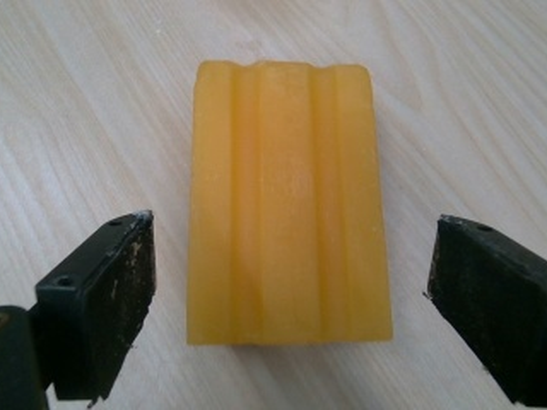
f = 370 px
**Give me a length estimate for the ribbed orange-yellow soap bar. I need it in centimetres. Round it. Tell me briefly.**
around 10 cm

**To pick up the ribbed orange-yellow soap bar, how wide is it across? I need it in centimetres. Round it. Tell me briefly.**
Probably around 7 cm.

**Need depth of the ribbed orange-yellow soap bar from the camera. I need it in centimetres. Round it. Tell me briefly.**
The ribbed orange-yellow soap bar sits about 13 cm away.

